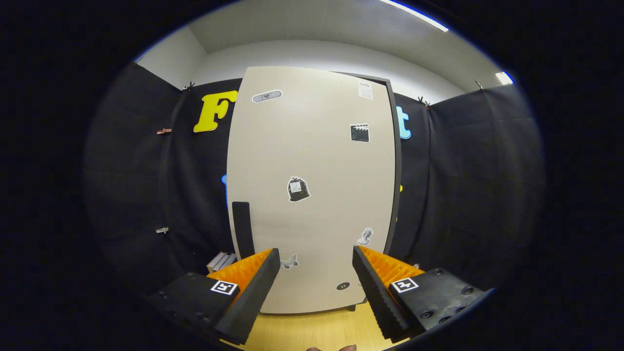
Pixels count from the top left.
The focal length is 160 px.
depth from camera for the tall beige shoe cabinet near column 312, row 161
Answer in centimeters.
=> 30.4
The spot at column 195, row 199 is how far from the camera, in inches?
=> 27.4
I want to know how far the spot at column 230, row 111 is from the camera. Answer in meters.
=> 0.737
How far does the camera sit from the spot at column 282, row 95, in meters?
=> 0.278
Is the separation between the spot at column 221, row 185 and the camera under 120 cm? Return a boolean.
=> true
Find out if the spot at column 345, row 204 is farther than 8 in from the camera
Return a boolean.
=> true
